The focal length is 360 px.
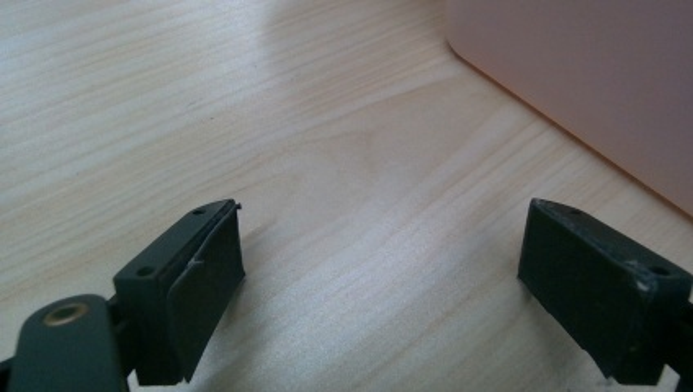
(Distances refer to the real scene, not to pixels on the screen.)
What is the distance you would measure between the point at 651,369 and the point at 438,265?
0.051 m

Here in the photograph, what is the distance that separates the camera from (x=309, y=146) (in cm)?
12.4

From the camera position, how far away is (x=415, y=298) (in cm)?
9.9

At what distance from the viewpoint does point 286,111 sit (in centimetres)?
13.1

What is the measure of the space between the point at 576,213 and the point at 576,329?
0.025 meters

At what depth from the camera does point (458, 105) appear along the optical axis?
0.439ft

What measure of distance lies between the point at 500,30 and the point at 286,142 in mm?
83

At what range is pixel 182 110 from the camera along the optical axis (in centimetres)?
13.1

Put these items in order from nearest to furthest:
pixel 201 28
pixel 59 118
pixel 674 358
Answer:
1. pixel 674 358
2. pixel 59 118
3. pixel 201 28

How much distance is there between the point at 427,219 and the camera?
111 millimetres

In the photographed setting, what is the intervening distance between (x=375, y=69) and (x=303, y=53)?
31 millimetres

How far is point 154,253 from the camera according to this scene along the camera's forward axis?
0.065m

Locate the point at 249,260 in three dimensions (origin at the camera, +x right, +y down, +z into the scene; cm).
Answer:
(-2.9, 1.9, 10.4)

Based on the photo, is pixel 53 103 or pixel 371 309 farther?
pixel 53 103

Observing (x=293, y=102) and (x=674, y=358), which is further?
(x=293, y=102)

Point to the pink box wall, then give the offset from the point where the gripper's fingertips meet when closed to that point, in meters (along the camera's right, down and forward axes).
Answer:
[589, 74], offset (0.063, -0.044, -0.008)

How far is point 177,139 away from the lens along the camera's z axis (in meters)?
0.125

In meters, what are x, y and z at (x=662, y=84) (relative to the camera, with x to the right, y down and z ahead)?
(0.083, -0.030, 0.093)
